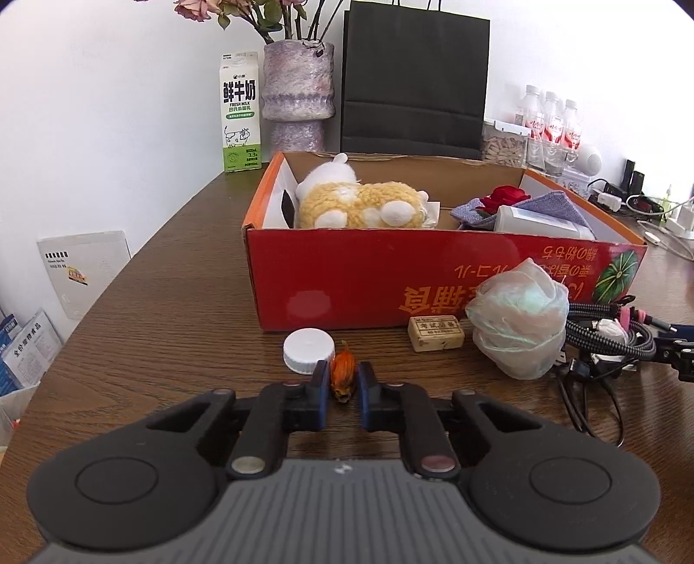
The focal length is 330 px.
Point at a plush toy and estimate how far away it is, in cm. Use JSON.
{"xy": [359, 203], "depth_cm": 24.2}
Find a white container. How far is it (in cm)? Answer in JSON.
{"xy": [538, 222], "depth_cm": 20.7}
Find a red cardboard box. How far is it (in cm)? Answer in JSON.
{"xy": [347, 277], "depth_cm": 17.6}
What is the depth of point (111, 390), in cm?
15.1
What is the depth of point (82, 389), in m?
0.146
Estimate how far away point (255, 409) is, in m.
0.082
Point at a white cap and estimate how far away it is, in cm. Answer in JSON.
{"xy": [309, 349], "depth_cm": 17.7}
